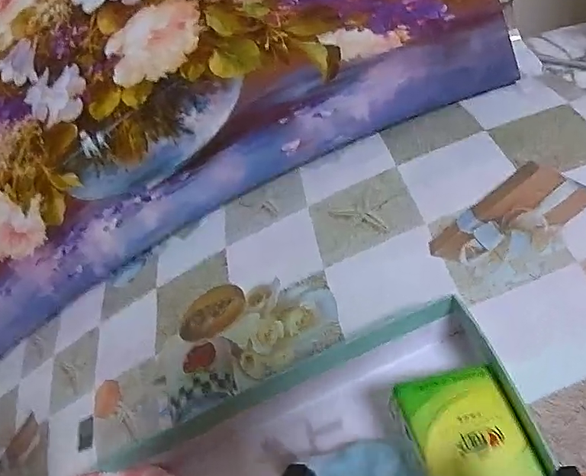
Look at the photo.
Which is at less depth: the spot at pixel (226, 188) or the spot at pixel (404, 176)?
spot at pixel (404, 176)
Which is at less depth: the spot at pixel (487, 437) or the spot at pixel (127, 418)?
spot at pixel (487, 437)
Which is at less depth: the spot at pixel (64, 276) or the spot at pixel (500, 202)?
spot at pixel (500, 202)
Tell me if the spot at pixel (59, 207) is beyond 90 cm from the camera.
No.
